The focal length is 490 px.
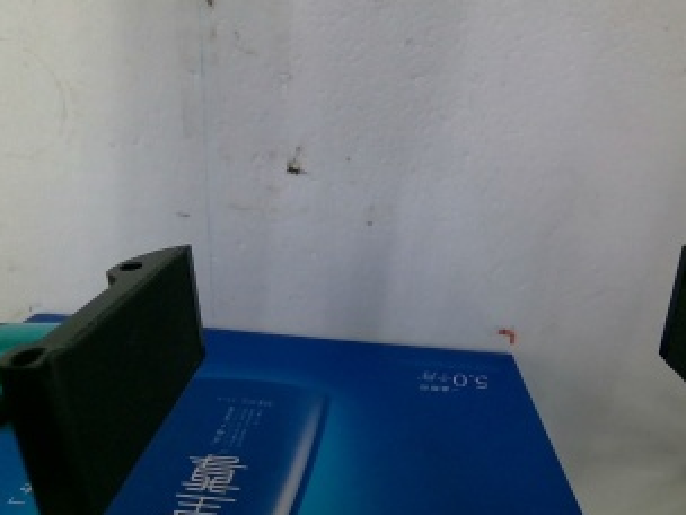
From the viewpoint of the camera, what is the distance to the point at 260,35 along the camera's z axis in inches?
8.13

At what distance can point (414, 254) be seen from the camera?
0.232 metres

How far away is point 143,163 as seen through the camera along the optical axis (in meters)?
0.228

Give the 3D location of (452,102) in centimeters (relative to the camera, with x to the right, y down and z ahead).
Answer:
(4.8, -6.8, 20.9)

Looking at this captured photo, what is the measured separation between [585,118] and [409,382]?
0.141 metres

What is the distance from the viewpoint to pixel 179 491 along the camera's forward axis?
15.6 cm

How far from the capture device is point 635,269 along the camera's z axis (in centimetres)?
22.6

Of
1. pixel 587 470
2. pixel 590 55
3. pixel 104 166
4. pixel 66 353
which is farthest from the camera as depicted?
pixel 587 470

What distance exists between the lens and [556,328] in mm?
238

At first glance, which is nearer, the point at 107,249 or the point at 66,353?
the point at 66,353

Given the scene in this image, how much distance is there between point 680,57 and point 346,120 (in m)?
0.147

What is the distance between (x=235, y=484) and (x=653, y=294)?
208mm

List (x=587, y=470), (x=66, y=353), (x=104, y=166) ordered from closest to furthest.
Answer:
(x=66, y=353) → (x=104, y=166) → (x=587, y=470)

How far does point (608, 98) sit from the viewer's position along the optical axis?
0.203m

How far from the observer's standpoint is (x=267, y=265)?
238 millimetres

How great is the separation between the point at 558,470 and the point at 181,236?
189 mm

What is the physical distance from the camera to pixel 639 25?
19.3cm

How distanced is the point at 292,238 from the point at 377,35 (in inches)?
3.84

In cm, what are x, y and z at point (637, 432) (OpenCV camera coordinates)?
(16.2, 9.6, 25.4)

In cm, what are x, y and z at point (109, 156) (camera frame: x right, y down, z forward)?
(-10.4, -4.5, 22.8)

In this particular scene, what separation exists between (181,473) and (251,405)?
39 mm

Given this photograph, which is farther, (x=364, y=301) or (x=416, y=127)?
(x=364, y=301)
